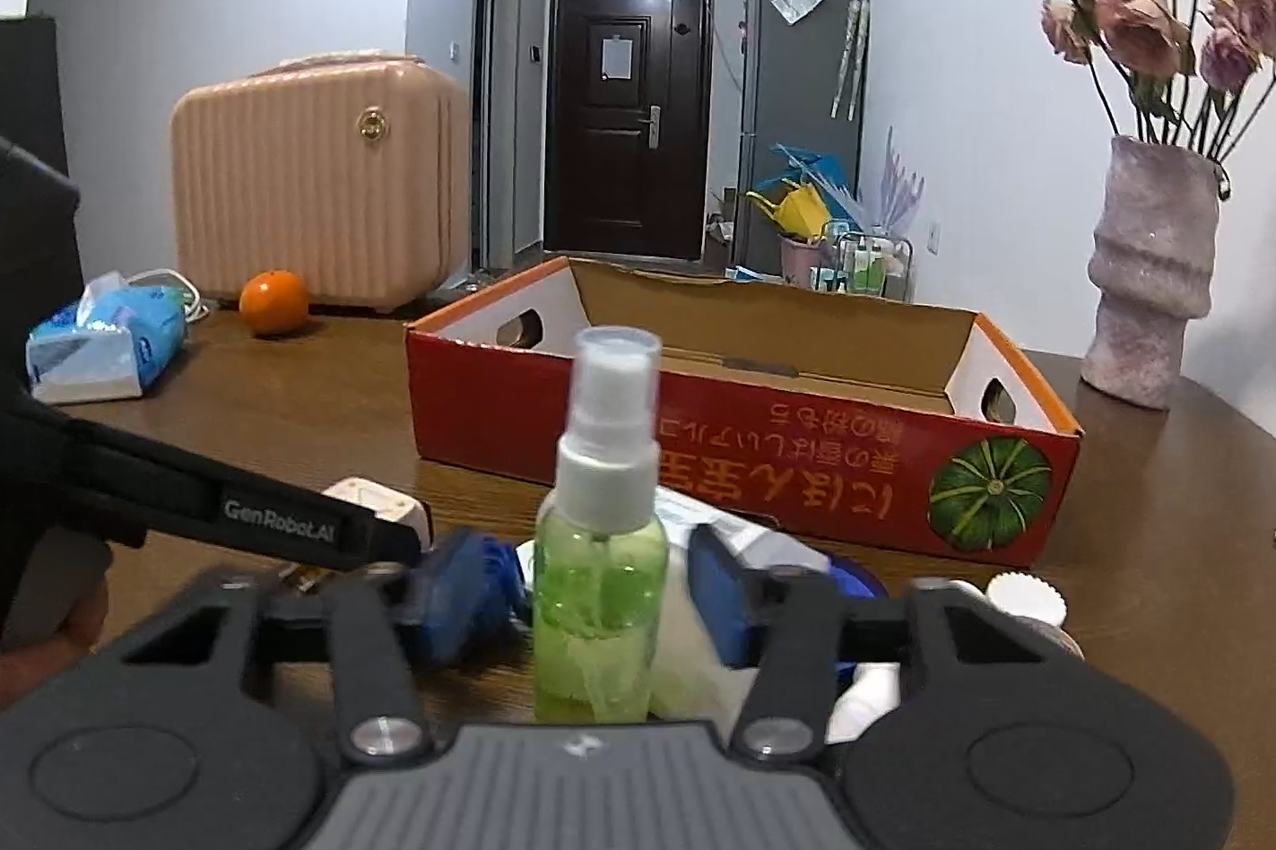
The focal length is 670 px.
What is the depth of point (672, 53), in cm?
434.9
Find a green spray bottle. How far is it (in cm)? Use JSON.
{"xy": [601, 548], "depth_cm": 14.4}
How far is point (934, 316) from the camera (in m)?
0.45
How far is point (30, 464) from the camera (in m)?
0.10
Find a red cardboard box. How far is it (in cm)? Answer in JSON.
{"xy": [850, 418], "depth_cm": 26.9}
